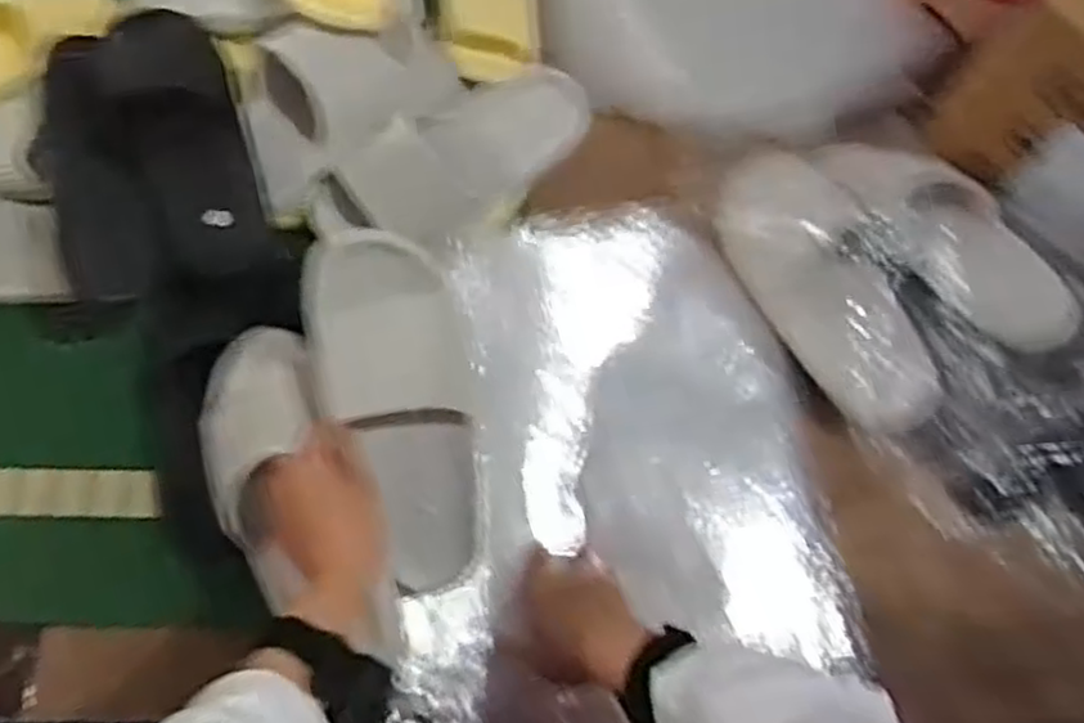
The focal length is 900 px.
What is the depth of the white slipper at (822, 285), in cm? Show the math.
Opposite edges: (744, 159), (915, 426)
True size across the view: about 28.6 cm
Apparent size = sqrt((915 - 744)^2 + (426 - 159)^2) = 317 px
Depth = focal length * true size / apparent size = 900 * 28.6 / 317 = 81.2 cm
